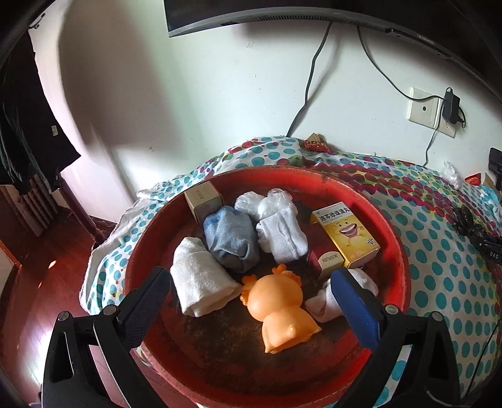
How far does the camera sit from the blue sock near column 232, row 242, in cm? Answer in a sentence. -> Measured from the camera, the blue sock near column 232, row 242 is 19.2 cm away.
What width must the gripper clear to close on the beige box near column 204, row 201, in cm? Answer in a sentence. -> The beige box near column 204, row 201 is roughly 4.4 cm across.
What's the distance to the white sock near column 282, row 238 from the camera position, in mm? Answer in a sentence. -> The white sock near column 282, row 238 has a depth from the camera of 197 mm.
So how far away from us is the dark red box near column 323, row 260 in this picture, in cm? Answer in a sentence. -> From the lens, the dark red box near column 323, row 260 is about 18.7 cm away.
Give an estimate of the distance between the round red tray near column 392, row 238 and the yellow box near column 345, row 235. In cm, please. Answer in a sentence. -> Going straight from the round red tray near column 392, row 238 to the yellow box near column 345, row 235 covers 6.4 cm.
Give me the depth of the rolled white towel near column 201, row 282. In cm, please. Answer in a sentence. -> The rolled white towel near column 201, row 282 has a depth from the camera of 16.3 cm.
